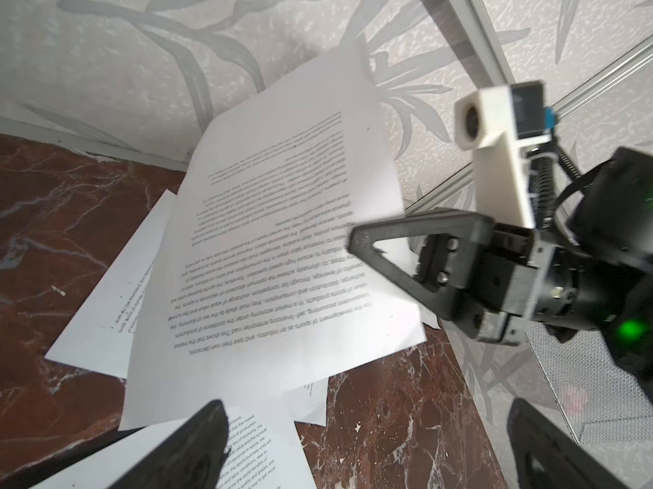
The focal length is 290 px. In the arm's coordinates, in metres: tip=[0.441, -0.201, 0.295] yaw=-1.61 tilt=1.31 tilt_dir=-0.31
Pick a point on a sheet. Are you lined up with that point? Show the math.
Sheet: at (268, 313)
Going straight down, the gripper lands at: (129, 486)
Error right in the picture ≈ -0.003 m
Error up in the picture ≈ 0.072 m
Picture right, in the arm's axes = (cos(yaw), sin(yaw)) = (cos(-1.61), sin(-1.61)) = (-0.039, -0.999)
Picture up, in the arm's axes = (-sin(yaw), cos(yaw)) = (0.999, -0.039)
Move = error right × picture right + error up × picture up = -0.003 × (-0.039, -0.999) + 0.072 × (0.999, -0.039) = (0.072, 0.000) m
Goal = tip + move = (0.441, -0.201) + (0.072, 0.000) = (0.513, -0.201) m
Length of the move = √(0.072² + 0.000²) = 0.072 m
Lined up (within 0.02 m)? 0.072 ≥ 0.02, so no
